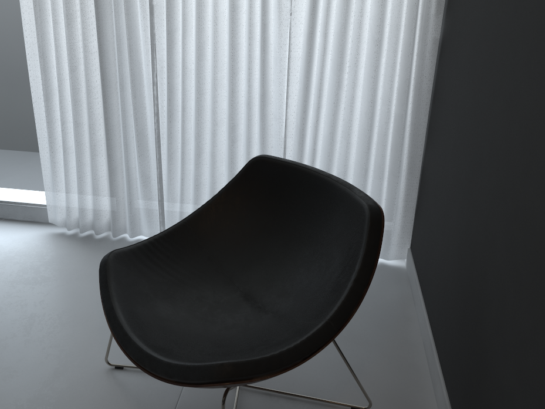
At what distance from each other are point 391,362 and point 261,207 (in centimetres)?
74

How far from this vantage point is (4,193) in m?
2.83

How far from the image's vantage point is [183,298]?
1.77 m

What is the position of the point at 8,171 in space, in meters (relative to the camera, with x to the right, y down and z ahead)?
(-1.42, -0.18, 2.76)

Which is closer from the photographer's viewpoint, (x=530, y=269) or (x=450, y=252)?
(x=530, y=269)

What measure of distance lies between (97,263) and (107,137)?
1.96 feet

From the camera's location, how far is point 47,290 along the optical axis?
2.28 meters

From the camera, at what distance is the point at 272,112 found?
2.35 meters

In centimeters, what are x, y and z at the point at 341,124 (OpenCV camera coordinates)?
(31, -36, 233)

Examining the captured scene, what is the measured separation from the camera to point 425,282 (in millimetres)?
2143

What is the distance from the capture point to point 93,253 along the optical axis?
2558 millimetres

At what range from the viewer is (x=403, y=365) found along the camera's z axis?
1967 millimetres

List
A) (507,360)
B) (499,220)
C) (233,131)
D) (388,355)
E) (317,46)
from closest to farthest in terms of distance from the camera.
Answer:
(507,360)
(499,220)
(388,355)
(317,46)
(233,131)

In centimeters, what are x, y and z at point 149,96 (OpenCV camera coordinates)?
(-57, -50, 236)

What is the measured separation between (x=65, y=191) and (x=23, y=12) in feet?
2.88

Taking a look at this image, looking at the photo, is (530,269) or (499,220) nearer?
(530,269)

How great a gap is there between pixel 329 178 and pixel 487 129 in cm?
53

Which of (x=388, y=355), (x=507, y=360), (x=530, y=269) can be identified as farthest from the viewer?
(x=388, y=355)

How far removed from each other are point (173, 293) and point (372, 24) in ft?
4.40

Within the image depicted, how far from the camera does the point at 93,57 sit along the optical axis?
2.33 meters

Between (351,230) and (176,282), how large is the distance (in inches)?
24.5

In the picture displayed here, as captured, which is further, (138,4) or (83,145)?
(83,145)

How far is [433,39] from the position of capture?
2104 mm
